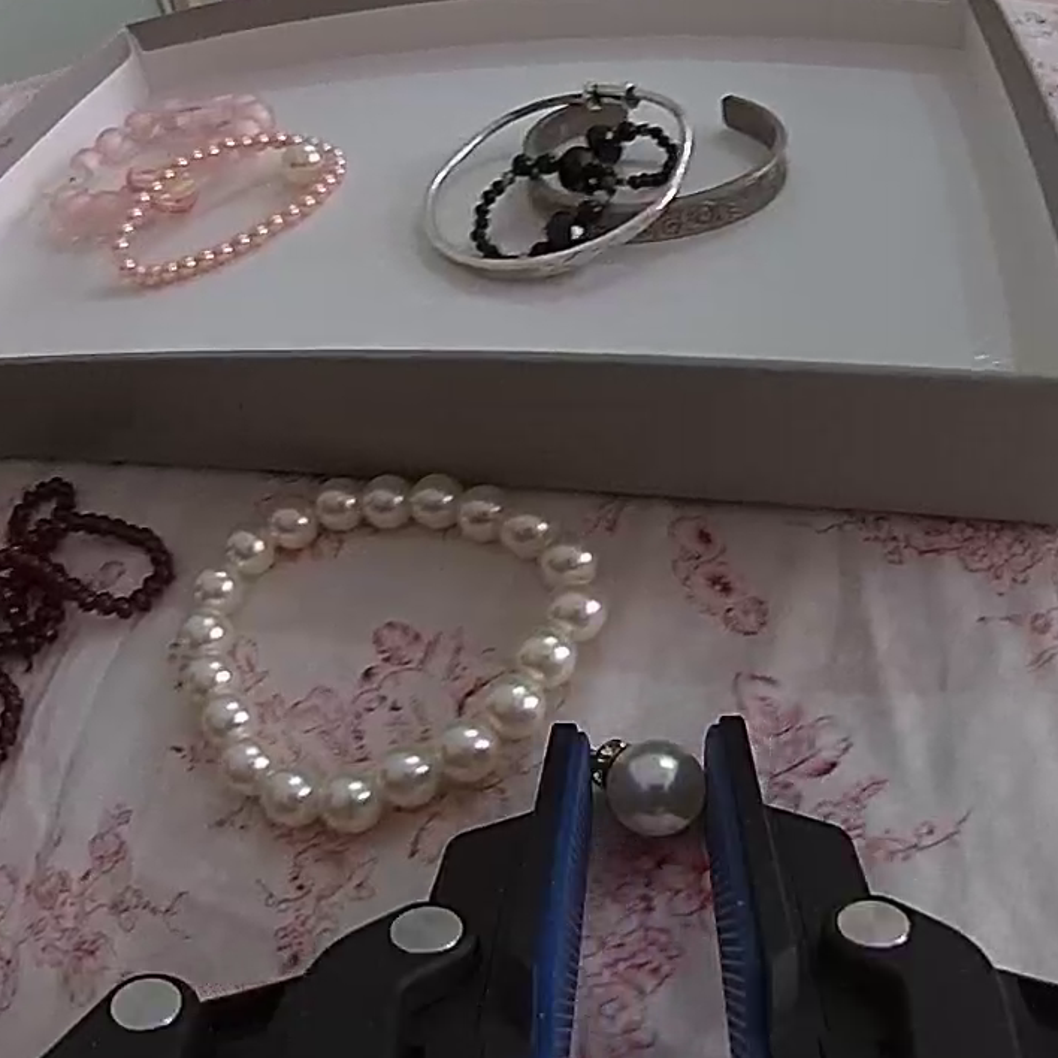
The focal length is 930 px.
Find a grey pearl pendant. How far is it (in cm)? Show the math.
Position in the image: (659, 786)
Endpoints: (654, 741), (654, 837)
Span in pixels = 837 − 741 = 96 px
Real span ≈ 1.3 cm
Depth = focal length × real span / span in pixels = 930 × 1.3 / 96 = 12.6 cm
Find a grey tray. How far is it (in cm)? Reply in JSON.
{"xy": [472, 432], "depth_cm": 14.9}
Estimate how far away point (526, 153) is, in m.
0.22
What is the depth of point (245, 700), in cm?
13.9
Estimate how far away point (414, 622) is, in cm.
14.8
